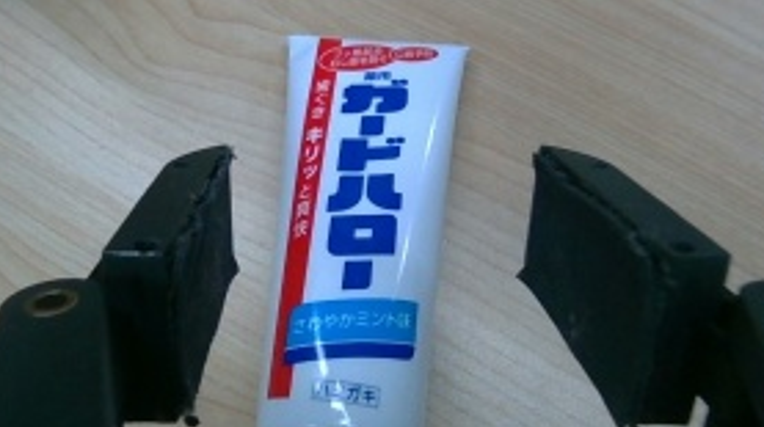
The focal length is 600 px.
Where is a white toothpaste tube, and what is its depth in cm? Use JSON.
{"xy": [373, 89], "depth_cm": 18.5}
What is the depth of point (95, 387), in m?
0.055
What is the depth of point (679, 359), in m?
0.070
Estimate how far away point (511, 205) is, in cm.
18.9
